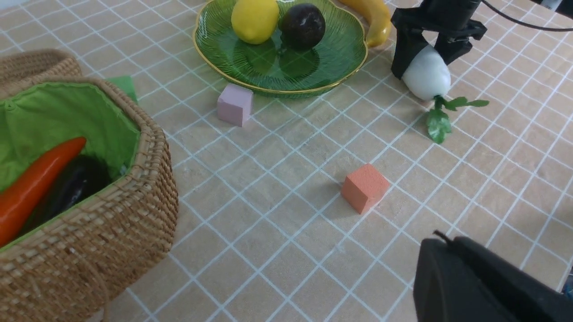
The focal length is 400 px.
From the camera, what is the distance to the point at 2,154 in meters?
0.37

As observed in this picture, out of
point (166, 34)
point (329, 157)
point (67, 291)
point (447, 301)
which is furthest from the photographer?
point (166, 34)

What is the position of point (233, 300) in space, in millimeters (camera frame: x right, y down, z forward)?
(-53, 129, 389)

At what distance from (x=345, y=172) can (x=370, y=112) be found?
4.89 inches

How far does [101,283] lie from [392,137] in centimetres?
39.0

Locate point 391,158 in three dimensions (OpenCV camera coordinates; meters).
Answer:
(0.133, -0.009, 0.526)

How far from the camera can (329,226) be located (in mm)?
451

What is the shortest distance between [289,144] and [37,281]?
0.32 meters

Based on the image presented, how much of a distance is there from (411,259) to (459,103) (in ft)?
0.89

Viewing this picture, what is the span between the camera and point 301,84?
0.58 metres

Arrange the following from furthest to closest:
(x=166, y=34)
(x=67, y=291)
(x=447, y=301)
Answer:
1. (x=166, y=34)
2. (x=67, y=291)
3. (x=447, y=301)

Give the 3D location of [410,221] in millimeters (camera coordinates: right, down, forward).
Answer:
(139, 64, 466)

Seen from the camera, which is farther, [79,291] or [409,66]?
[409,66]

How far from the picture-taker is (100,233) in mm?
298

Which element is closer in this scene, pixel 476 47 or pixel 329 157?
pixel 329 157

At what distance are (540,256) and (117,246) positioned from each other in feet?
1.43

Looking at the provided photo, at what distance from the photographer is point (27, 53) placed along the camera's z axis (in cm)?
51.0

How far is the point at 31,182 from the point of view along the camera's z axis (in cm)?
37.9

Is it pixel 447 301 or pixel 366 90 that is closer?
pixel 447 301

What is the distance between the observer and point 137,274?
1.262 feet

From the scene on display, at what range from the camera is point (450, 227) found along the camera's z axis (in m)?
0.47

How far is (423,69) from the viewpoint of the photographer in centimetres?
55.7
